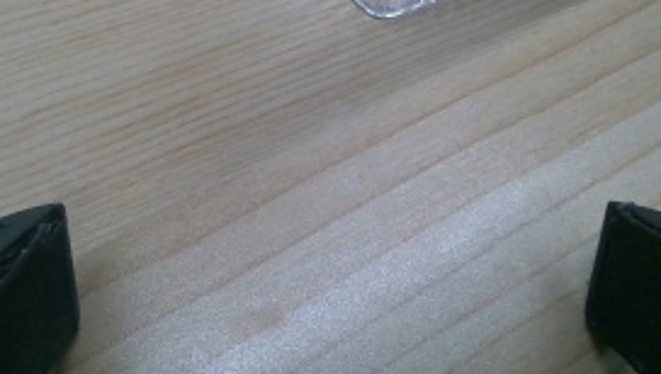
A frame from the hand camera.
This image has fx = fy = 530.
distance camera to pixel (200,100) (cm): 12.1
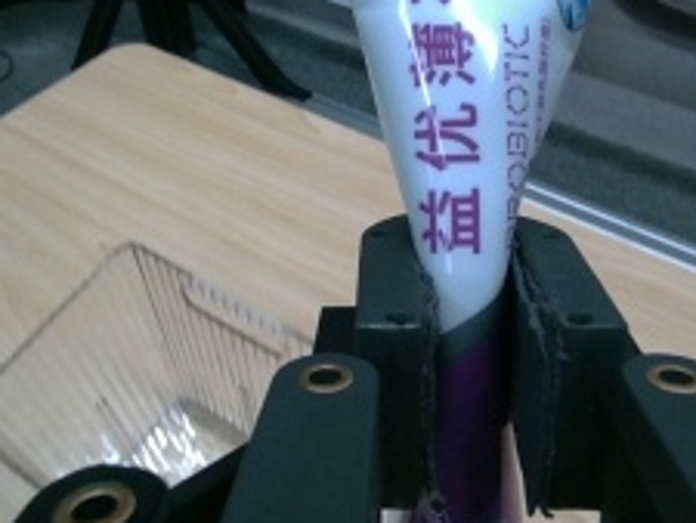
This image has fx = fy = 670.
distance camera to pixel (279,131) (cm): 50.7
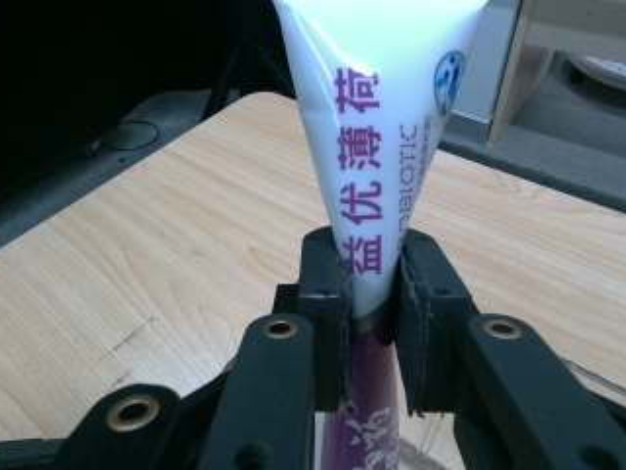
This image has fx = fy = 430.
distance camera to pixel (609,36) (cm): 99.4
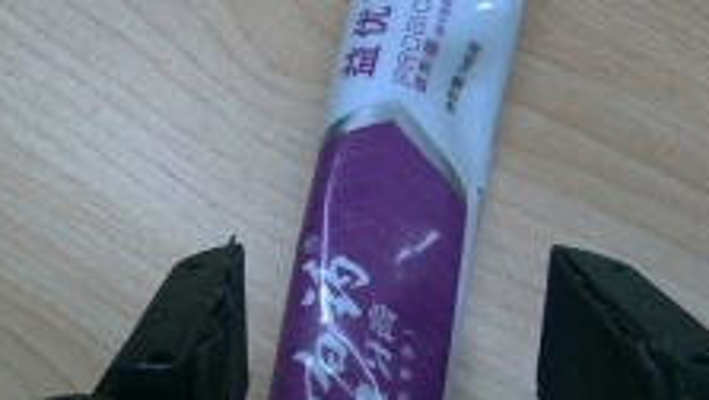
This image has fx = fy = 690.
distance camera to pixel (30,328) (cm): 14.7
